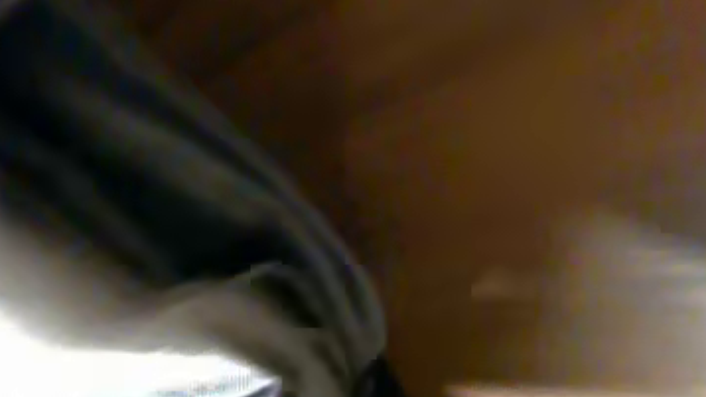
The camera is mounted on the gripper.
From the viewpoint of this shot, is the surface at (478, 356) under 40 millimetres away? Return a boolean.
False
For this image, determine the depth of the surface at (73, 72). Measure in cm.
That's 9.1 centimetres.
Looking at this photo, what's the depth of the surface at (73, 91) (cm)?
Around 9.3 centimetres.
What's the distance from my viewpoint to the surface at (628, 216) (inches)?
About 2.6 inches.
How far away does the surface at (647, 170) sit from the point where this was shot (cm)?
I'd say 6.2 centimetres.
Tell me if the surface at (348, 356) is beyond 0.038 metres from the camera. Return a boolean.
True
